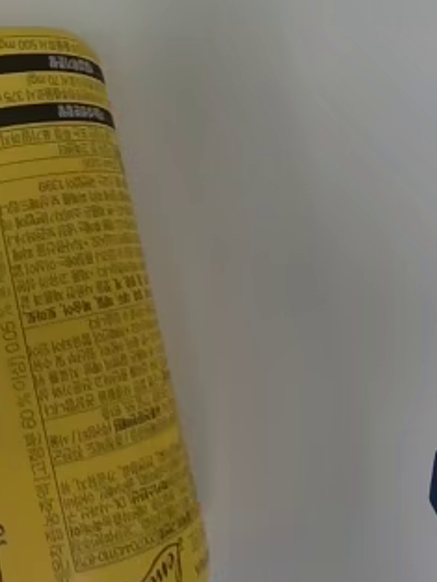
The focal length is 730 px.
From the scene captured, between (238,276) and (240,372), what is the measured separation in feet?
0.106

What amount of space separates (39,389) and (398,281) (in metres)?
0.134

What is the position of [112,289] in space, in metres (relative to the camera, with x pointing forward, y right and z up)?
(0.185, -0.027, 0.001)

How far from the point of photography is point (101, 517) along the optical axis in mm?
178

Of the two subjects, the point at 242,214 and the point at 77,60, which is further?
the point at 242,214

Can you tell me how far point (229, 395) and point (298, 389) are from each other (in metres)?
0.023

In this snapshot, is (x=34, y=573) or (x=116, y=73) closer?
(x=34, y=573)

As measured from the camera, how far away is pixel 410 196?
256mm

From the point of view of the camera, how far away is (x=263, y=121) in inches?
9.80

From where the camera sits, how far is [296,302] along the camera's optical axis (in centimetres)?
24.9

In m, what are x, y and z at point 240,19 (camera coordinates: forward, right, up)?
(0.249, 0.008, 0.093)

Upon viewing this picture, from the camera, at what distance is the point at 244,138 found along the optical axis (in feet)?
0.813

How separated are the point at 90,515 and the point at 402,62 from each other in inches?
7.20

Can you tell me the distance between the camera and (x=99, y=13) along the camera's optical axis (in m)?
0.242

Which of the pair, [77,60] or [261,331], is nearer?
[77,60]

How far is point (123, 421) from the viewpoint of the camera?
0.182 m

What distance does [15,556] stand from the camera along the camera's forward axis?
0.585 ft

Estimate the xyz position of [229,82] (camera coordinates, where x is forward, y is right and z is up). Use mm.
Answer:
(248, 4, 71)

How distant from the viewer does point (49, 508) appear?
0.176 metres

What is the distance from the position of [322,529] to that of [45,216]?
0.472 ft

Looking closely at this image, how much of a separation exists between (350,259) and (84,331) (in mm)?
109
